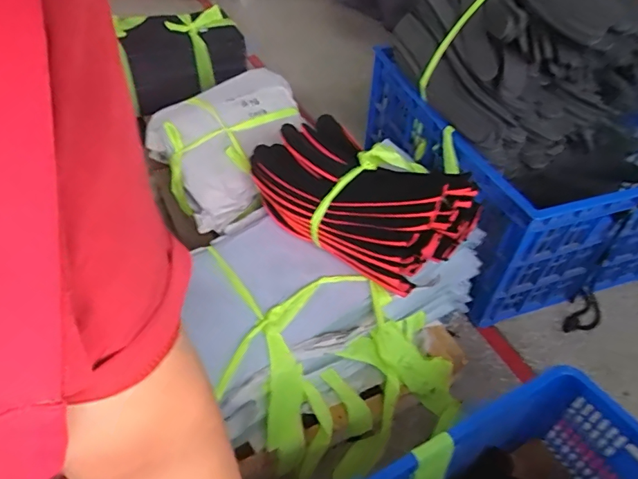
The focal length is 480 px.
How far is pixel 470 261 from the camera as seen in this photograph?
45.08 inches

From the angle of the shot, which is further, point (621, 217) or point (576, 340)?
point (576, 340)

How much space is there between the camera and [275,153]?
107.8 cm

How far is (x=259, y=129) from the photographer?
1178mm

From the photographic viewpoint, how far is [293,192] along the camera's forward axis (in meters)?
1.02

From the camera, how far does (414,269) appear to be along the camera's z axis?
1001 millimetres

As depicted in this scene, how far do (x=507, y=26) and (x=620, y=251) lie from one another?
2.175 ft

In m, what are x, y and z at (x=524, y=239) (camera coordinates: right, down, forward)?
(0.446, 0.001, 1.041)

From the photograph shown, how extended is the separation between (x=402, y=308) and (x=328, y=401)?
24.8cm

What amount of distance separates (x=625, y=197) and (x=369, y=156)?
563 mm

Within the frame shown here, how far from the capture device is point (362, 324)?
964mm

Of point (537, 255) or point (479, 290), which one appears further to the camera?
point (479, 290)

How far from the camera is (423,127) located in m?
1.29

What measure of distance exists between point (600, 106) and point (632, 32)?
254 mm

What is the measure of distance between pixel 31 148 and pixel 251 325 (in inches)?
32.36

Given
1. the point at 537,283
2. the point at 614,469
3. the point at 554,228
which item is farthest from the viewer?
the point at 537,283

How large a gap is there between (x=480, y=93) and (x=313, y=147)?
1.325 feet

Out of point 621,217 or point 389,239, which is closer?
point 389,239

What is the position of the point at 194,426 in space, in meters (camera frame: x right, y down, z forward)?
(-0.068, 0.101, 0.260)

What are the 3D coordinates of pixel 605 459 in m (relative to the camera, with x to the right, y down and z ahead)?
(0.515, 0.397, 0.865)

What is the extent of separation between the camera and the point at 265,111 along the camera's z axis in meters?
1.28

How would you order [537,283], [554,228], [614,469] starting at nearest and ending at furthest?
[614,469]
[554,228]
[537,283]

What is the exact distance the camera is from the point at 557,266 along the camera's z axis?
47.20 inches
